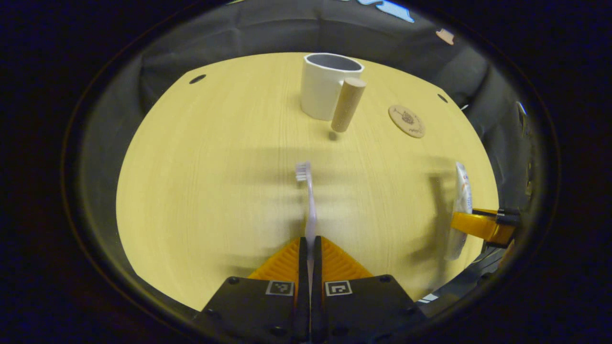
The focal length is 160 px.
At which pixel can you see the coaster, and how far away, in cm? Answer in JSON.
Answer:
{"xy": [406, 122], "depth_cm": 25.6}

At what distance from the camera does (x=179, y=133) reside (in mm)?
207

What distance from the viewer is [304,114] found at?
0.778ft

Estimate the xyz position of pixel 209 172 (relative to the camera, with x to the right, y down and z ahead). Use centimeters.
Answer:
(-13.6, -0.4, 18.3)

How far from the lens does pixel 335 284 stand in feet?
0.211

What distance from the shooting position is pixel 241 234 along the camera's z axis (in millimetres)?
154

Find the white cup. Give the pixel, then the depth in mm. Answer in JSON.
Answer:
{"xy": [325, 86], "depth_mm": 166}

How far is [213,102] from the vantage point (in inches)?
9.60

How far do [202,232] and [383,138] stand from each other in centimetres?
31.5

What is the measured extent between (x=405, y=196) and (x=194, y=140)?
35.0cm

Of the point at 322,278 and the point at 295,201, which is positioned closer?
the point at 322,278

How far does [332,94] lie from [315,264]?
21.6 cm

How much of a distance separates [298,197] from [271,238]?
63 mm

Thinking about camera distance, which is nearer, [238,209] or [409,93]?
[238,209]

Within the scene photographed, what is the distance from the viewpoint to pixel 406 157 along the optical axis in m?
0.219

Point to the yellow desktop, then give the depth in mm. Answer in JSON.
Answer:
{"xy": [215, 181], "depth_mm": 178}

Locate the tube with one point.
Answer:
[462, 191]

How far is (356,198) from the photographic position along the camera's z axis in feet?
0.605

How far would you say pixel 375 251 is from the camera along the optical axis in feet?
0.509

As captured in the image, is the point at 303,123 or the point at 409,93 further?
the point at 409,93

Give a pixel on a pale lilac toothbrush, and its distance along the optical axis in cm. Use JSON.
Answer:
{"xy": [311, 224], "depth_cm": 15.3}

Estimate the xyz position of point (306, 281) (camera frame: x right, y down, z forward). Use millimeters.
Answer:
(0, 75, 73)

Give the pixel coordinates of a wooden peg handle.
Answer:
(348, 104)
